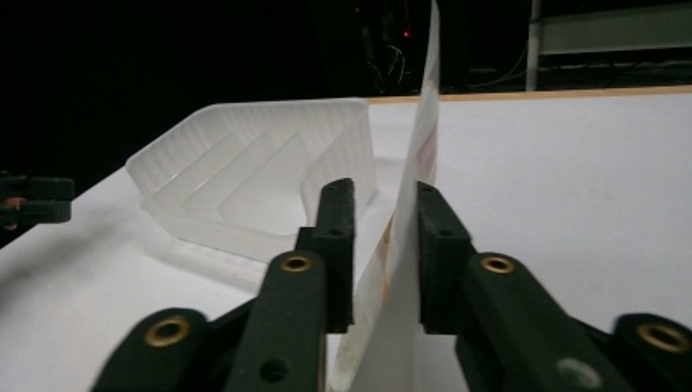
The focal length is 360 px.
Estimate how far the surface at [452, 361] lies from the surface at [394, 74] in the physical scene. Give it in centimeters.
My estimate is 188.9 centimeters.
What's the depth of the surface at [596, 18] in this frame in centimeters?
129.8 centimeters or so.
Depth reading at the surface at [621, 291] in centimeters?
That's 21.9 centimeters.
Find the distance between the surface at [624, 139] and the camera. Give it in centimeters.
32.4 centimeters, roughly.
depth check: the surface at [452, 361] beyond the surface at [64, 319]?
No
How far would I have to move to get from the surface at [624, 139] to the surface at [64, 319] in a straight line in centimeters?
55.1 centimeters or so.
